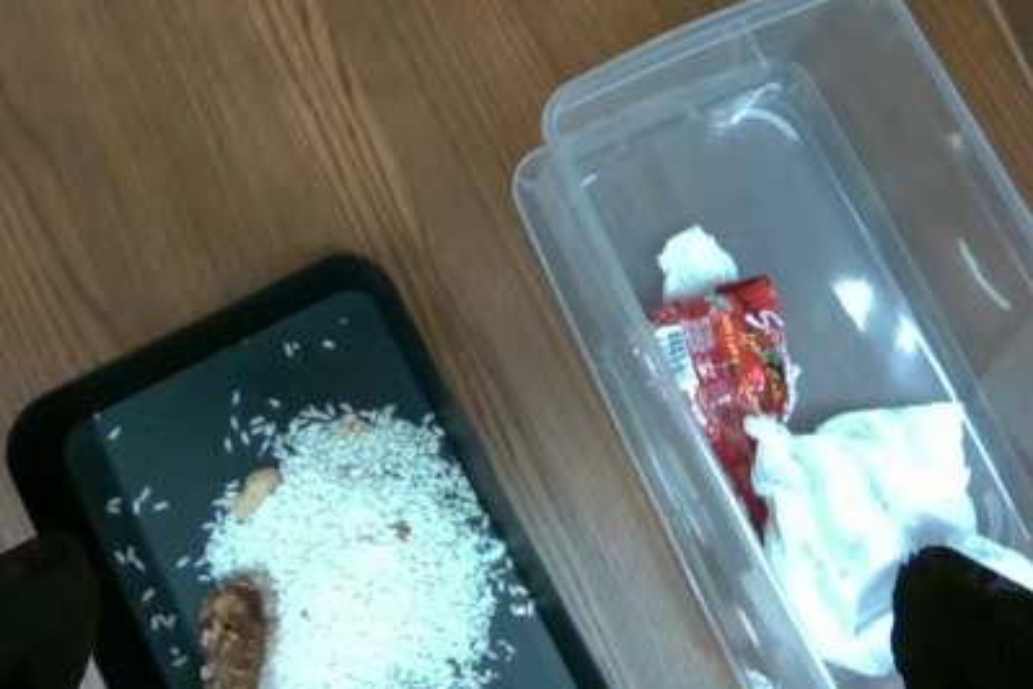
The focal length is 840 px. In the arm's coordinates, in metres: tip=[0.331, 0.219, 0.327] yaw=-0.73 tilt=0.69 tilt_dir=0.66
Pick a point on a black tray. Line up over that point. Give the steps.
Black tray: pixel (125, 433)
Spot straight below the gripper: (401, 497)
Error right in the picture ~ -0.132 m
Error up in the picture ~ 0.029 m
Picture right, in the arm's axes = (cos(yaw), sin(yaw)) = (cos(-0.73), sin(-0.73)) = (0.745, -0.667)
Picture up, in the arm's axes = (-sin(yaw), cos(yaw)) = (0.667, 0.745)
Move = error right * picture right + error up * picture up = -0.132 * (0.745, -0.667) + 0.029 * (0.667, 0.745) = (-0.079, 0.110) m
New position = tip + move = (0.331, 0.219) + (-0.079, 0.110) = (0.252, 0.329) m
Distance to move = sqrt((-0.079)**2 + 0.110**2) = 0.135 m
Lined up already (within 0.02 m)? 0.135 >= 0.02, so no
